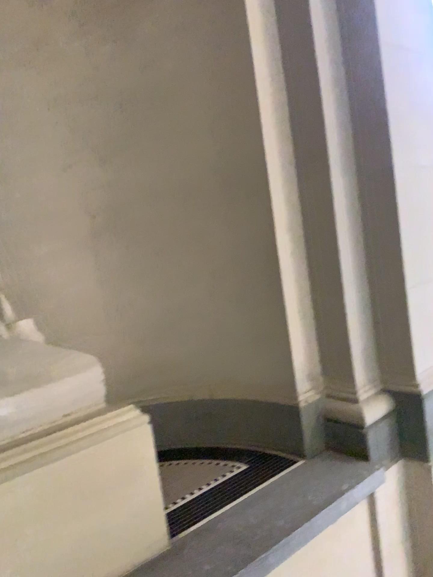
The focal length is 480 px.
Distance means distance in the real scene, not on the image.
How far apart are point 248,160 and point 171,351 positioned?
101 centimetres

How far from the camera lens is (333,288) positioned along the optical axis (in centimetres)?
210

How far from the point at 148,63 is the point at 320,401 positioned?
69.2 inches

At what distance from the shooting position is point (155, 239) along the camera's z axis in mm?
2371

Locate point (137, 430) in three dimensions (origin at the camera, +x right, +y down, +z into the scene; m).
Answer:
(-0.26, 0.46, 1.56)

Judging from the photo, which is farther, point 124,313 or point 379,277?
point 124,313

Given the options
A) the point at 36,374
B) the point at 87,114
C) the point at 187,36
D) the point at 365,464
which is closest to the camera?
the point at 36,374

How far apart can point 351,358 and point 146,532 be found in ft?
3.56

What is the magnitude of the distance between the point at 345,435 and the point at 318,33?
171 centimetres

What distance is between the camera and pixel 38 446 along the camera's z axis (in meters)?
1.40

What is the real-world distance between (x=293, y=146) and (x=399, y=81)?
53cm

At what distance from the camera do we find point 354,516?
201 centimetres

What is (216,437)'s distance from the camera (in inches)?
93.2

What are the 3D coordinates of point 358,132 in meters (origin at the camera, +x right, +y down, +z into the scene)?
(0.61, -0.66, 2.08)

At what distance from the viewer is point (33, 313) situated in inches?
91.9

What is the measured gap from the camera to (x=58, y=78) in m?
2.30

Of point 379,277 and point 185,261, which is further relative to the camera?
point 185,261

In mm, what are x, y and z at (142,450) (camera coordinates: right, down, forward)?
(-244, 532, 1565)

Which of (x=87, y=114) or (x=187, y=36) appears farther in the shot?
(x=87, y=114)

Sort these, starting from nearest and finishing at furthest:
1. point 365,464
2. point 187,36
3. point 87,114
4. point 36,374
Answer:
1. point 36,374
2. point 365,464
3. point 187,36
4. point 87,114

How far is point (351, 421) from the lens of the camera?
81.3 inches

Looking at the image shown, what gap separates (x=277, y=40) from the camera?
209cm

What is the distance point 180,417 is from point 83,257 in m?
0.93
